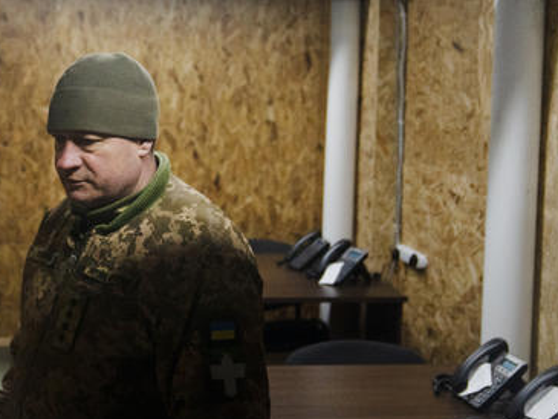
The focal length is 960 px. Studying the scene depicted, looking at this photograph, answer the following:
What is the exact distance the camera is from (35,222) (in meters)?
6.74

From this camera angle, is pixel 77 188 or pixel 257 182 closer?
pixel 77 188

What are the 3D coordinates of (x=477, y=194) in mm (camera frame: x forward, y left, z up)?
(5049, -992, 85)

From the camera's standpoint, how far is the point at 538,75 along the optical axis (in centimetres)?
398

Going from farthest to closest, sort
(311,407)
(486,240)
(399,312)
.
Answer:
(399,312), (486,240), (311,407)

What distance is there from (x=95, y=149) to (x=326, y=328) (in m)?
3.50

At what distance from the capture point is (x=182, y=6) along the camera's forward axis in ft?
22.2

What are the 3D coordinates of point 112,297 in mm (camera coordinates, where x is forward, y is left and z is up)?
(2258, 392, -206)

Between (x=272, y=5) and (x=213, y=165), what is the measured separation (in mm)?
1249

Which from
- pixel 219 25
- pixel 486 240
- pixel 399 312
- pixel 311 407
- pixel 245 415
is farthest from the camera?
pixel 219 25

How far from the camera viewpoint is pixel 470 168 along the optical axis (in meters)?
5.12

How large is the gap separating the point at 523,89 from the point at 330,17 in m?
3.01

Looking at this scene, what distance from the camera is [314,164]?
721 centimetres

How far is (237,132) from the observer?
7011mm

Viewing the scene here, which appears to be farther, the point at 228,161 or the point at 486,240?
the point at 228,161

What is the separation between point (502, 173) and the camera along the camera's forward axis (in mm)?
4159

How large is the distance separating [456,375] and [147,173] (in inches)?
72.3

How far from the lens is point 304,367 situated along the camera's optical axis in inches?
159

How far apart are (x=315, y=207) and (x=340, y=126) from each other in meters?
1.08

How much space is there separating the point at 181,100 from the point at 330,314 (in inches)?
75.8

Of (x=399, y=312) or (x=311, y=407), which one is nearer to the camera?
(x=311, y=407)

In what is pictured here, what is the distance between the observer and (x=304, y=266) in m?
5.92

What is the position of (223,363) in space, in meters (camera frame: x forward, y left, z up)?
(2.15, 0.12, -0.33)
